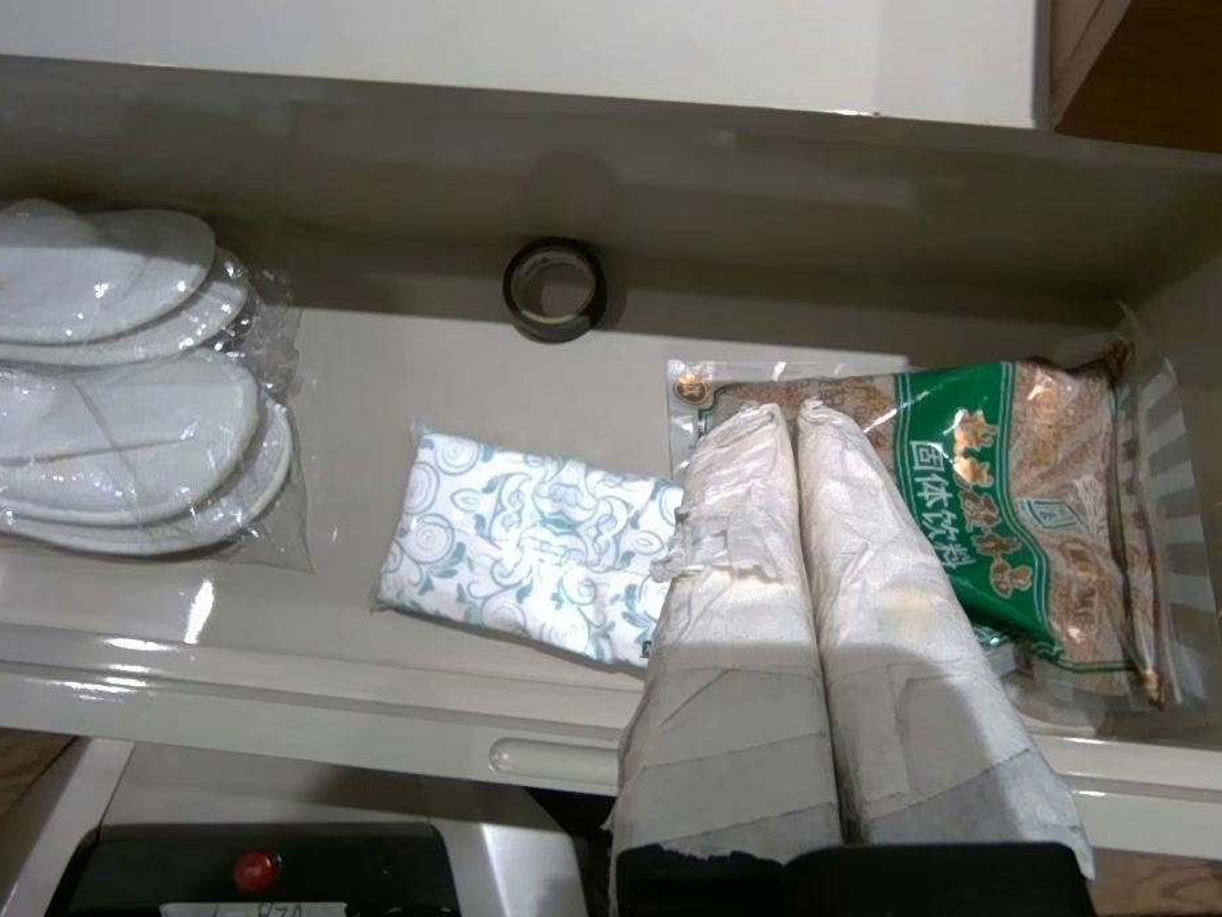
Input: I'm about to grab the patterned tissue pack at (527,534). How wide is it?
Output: The patterned tissue pack at (527,534) has a width of 9.9 centimetres.
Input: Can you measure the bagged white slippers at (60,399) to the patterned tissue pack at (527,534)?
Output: From the bagged white slippers at (60,399) to the patterned tissue pack at (527,534) it is 28.9 centimetres.
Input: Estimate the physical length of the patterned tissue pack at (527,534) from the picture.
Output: The overall length of the patterned tissue pack at (527,534) works out to 14.8 centimetres.
